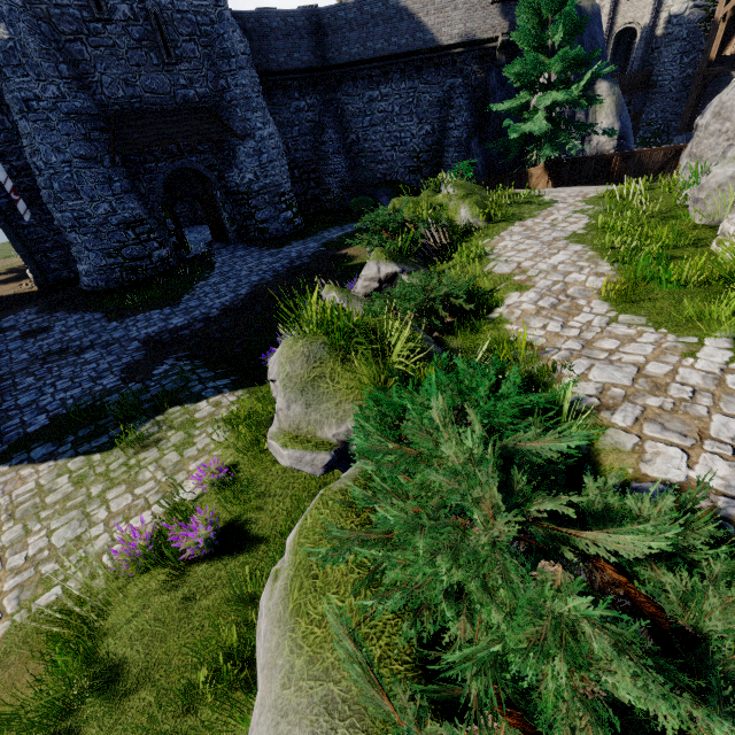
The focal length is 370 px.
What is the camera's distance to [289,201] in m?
22.0

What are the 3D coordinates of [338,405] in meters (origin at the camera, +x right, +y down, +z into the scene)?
(-0.37, 0.49, 4.67)

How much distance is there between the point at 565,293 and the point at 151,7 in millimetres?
20911

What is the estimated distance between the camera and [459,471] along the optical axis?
2.16 m

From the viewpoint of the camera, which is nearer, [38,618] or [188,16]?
[38,618]

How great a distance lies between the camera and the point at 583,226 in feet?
30.2

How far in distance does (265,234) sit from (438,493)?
21989 millimetres

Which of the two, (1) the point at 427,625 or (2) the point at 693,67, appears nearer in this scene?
(1) the point at 427,625

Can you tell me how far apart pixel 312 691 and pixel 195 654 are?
2.28m

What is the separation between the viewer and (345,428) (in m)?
4.60

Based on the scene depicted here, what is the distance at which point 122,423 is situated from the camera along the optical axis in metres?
8.10

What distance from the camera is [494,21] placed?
63.3ft

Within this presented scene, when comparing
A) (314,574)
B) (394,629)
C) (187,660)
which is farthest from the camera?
(187,660)

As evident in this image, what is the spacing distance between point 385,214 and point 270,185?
541 inches

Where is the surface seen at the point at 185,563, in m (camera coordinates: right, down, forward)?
(-2.39, 2.57, 4.83)

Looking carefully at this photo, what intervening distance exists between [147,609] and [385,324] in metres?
4.51

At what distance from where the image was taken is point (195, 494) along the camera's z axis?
19.8ft

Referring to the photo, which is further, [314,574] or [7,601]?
[7,601]

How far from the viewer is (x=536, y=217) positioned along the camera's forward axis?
10367 millimetres

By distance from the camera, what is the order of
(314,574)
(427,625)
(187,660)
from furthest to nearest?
(187,660), (314,574), (427,625)

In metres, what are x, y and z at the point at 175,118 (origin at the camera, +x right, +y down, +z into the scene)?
(-8.97, -11.60, 17.14)

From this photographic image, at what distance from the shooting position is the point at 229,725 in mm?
3416

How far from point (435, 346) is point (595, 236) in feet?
20.3
